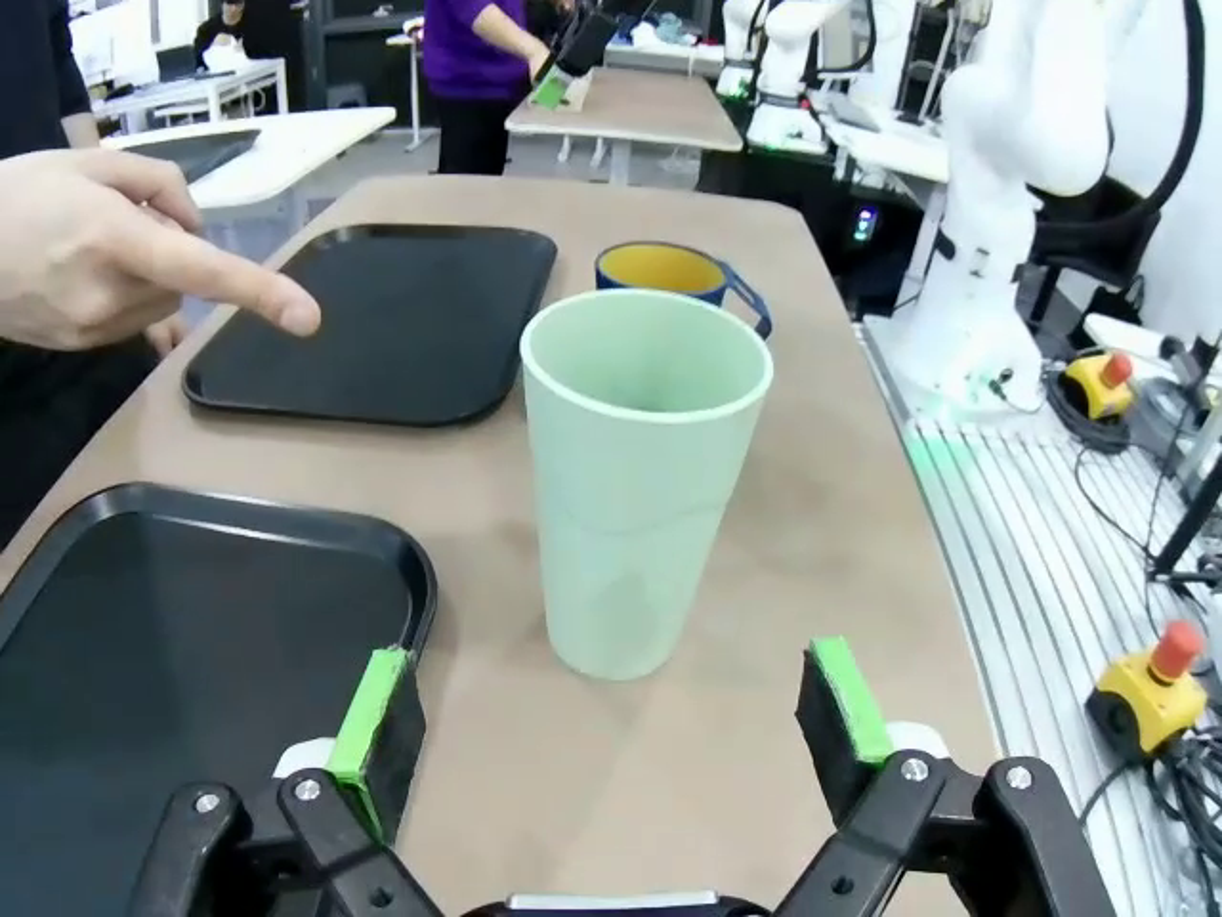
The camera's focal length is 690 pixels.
The span of the mint-green tumbler located at <642, 478> from edge to edge is 74 mm.
Weighing the mint-green tumbler located at <642, 478> against the dark blue mug located at <673, 274> for camera distance, the nearer is the mint-green tumbler.
